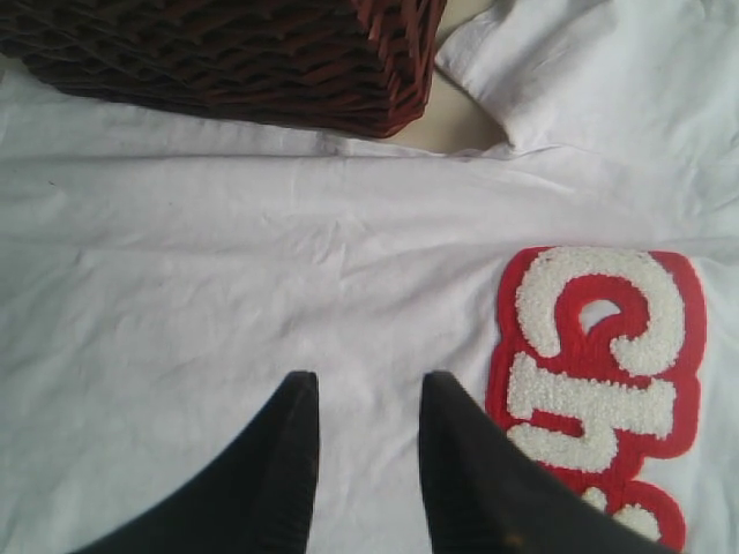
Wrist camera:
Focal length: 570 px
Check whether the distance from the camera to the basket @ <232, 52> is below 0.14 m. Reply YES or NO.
NO

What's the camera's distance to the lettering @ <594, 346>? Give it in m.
0.260

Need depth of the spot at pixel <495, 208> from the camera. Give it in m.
0.288

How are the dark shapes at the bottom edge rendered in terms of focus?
Blurry and out of focus.

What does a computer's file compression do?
It encodes data so that files take up less storage space.

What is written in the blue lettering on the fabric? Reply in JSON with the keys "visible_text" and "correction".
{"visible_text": "Ch", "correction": "The lettering is white with a red border, not blue, and the rest of the word is cut off."}

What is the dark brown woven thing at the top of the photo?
It looks like a wicker-style basket.

